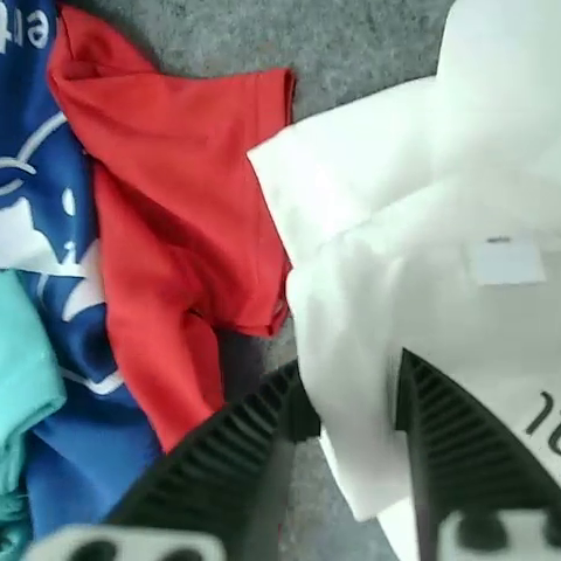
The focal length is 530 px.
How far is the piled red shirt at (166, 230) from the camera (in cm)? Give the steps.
Physical span ≈ 14.0 cm
Opposite edges: (161, 442), (171, 77)
Span in the image = √((171 − 161)² + (442 − 77)²) = 365 px
Depth = focal length × physical span / span in the image = 530 × 14.0 / 365 = 20.3 cm
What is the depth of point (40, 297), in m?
0.204
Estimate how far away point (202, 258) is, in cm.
20.3
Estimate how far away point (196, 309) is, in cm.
19.4
